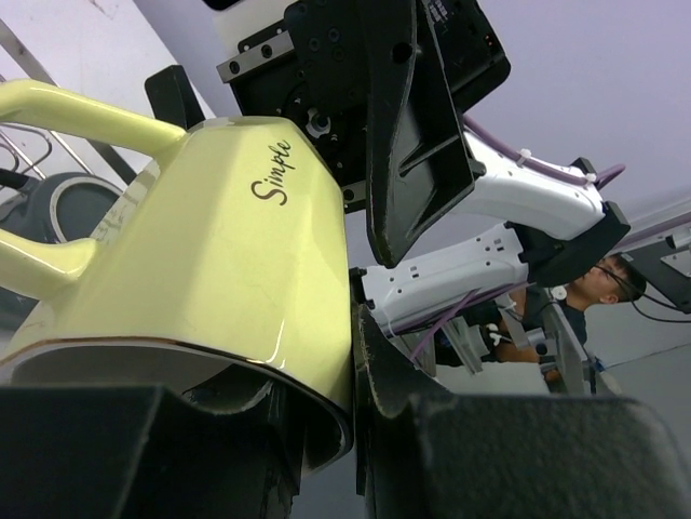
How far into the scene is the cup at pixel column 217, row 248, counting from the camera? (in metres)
0.10 m
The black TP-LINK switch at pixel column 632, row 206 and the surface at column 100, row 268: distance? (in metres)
I can't tell, because I don't see any black TP-LINK switch.
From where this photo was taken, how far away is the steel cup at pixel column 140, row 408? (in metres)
This image doesn't seem to have a steel cup in it.
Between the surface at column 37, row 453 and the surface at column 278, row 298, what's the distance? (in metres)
0.07 m
